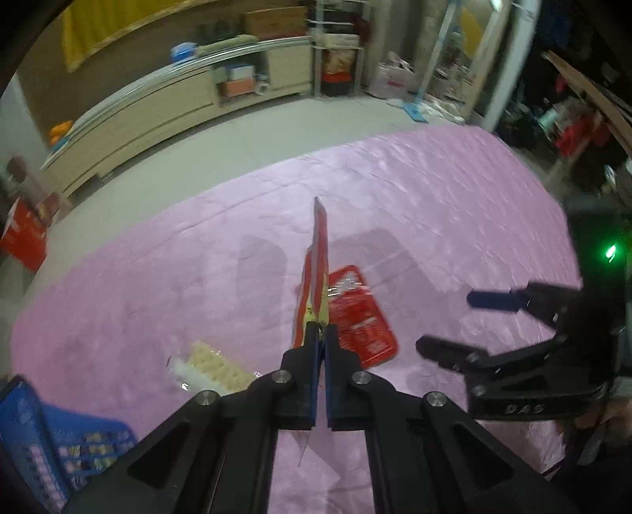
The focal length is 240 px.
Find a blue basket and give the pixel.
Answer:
[47, 447]

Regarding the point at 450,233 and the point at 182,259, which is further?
the point at 450,233

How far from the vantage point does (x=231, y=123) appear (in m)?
1.095

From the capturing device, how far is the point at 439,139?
0.355m

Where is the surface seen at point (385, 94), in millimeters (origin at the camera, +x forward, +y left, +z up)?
(1260, -433, 1126)

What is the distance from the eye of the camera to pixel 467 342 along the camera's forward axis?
19.8 centimetres

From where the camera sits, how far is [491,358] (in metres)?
0.091

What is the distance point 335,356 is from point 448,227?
240 millimetres

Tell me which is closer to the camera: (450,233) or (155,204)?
(450,233)

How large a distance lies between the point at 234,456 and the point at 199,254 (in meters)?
0.227

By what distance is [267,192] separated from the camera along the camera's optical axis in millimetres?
276

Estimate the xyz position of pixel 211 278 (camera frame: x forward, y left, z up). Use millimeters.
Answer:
(223, 108, -12)

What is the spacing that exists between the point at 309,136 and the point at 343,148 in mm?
850

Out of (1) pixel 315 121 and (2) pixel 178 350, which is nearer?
(2) pixel 178 350

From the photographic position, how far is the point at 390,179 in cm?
29.4

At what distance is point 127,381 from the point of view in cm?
16.5

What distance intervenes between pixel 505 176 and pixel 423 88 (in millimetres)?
1456

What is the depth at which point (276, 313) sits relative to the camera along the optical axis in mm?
210
